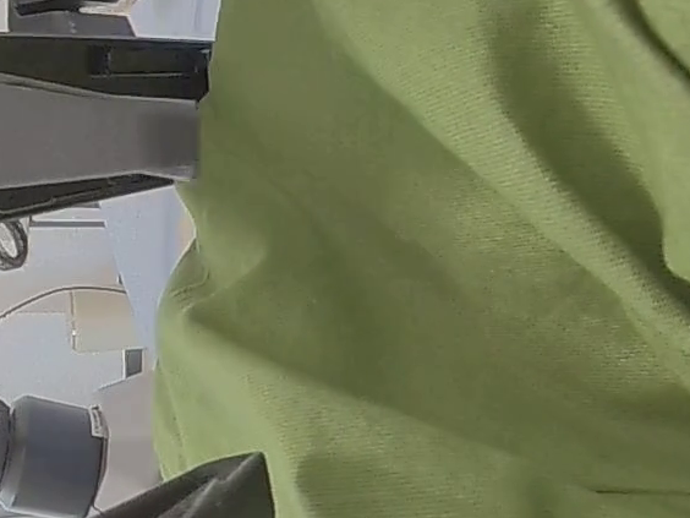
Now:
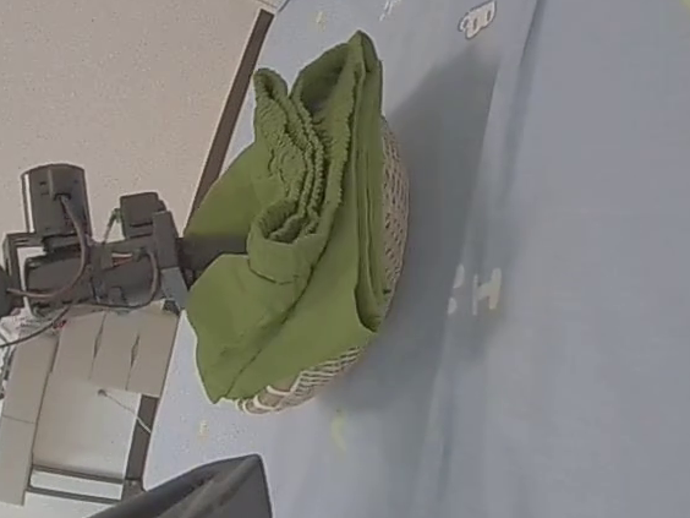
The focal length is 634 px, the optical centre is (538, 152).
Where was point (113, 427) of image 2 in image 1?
hidden
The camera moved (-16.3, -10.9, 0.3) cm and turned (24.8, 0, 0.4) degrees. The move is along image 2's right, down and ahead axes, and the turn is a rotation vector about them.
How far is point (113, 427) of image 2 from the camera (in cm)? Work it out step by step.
In image 1: hidden, so can't triangulate
Estimated depth ≈ 268.2 cm
